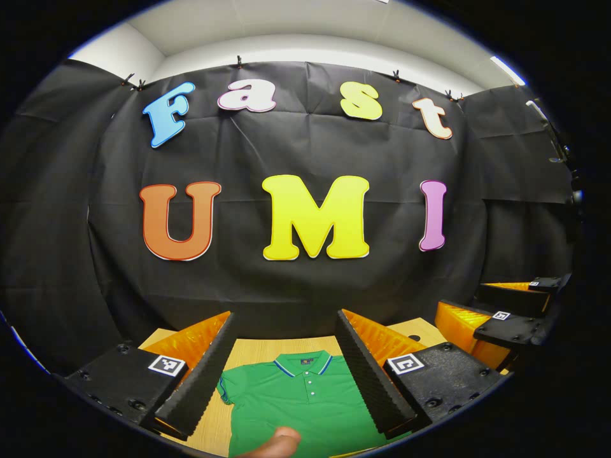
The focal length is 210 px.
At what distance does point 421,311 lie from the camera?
0.692 m

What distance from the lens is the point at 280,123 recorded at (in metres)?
0.647

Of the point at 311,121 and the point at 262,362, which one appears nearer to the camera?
the point at 262,362

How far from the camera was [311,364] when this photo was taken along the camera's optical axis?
47.5 centimetres

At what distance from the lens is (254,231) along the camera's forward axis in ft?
2.050

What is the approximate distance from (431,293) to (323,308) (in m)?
0.466

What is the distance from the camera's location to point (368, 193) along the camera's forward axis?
67.3 cm

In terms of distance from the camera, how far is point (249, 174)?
2.072 feet

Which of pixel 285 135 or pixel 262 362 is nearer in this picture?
pixel 262 362

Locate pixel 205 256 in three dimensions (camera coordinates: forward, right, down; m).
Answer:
(0.595, -0.322, 0.101)

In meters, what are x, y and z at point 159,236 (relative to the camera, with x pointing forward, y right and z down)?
(0.568, -0.499, 0.026)

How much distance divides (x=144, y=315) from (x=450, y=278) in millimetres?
1256

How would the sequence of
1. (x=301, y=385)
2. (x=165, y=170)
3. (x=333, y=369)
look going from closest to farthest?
(x=301, y=385), (x=333, y=369), (x=165, y=170)

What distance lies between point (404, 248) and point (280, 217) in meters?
0.447

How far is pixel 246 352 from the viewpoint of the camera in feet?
1.737

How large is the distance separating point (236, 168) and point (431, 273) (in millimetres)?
851

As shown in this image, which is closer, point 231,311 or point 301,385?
point 301,385

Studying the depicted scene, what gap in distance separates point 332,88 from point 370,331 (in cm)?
93.7

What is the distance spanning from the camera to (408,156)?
655 mm

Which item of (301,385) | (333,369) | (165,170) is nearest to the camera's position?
(301,385)

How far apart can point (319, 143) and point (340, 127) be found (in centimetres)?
12.7

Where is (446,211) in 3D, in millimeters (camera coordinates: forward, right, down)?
(655, 552, -80)

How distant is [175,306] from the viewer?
565mm
